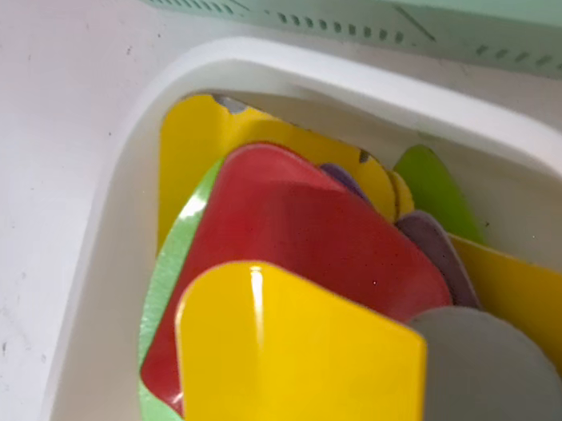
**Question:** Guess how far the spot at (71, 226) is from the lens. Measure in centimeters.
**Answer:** 31.6 cm

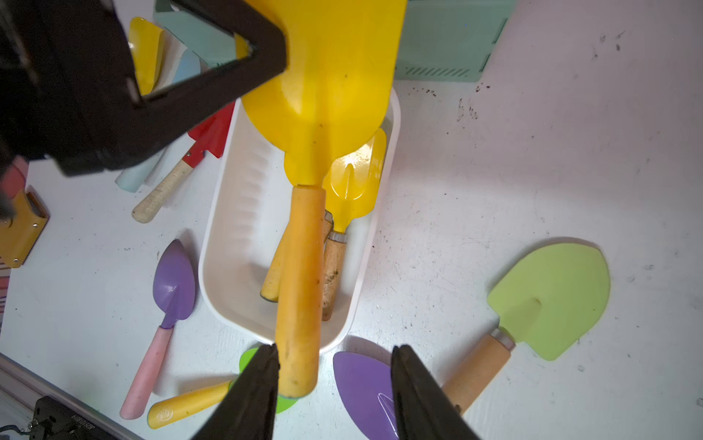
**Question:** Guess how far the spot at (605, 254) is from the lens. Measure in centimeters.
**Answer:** 21.6 cm

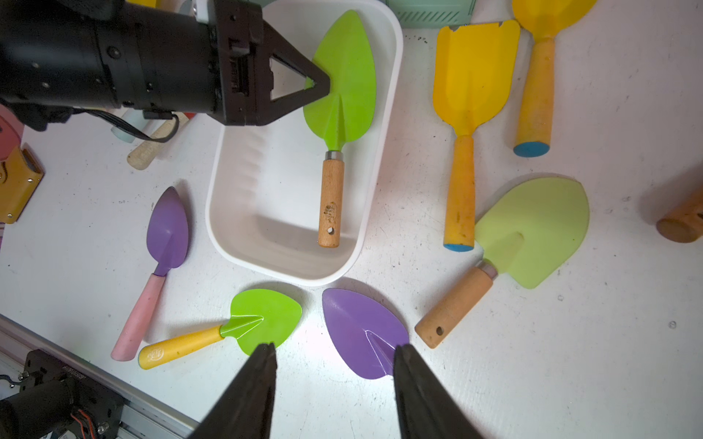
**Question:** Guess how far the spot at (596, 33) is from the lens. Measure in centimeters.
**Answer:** 23.2 cm

